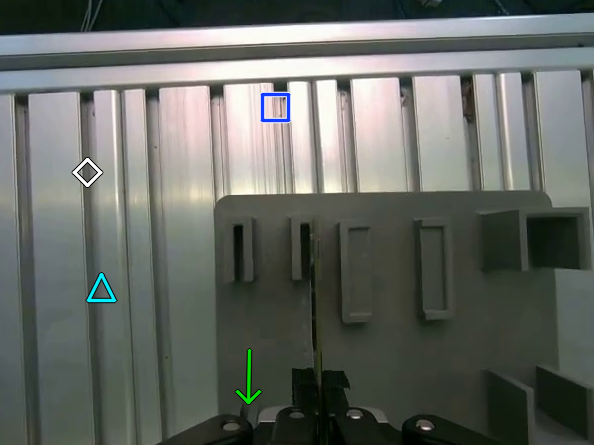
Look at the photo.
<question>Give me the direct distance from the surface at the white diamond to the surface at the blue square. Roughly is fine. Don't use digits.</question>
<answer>Twelve centimetres</answer>
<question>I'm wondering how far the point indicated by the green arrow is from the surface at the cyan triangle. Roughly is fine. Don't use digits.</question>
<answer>Eleven centimetres</answer>
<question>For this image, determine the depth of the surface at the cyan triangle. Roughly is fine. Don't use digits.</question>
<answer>Twenty-four centimetres</answer>
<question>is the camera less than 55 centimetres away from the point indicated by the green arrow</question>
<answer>Yes</answer>
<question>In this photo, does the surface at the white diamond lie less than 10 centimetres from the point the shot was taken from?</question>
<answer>No</answer>
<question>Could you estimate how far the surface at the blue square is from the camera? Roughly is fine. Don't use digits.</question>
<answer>Twenty-five centimetres</answer>
